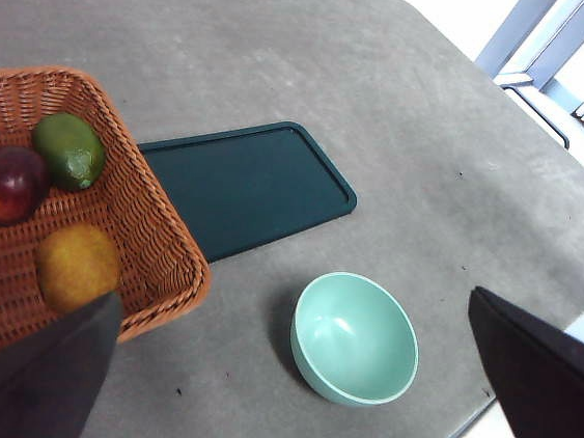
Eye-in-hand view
Would a gripper nudging the green fruit @ (64, 139) straight to the image's closest side edge push it right or left?

left

Suppose the planner mirrors the frame horizontally. Which side, left or right, holds the green fruit @ (64, 139)?

right

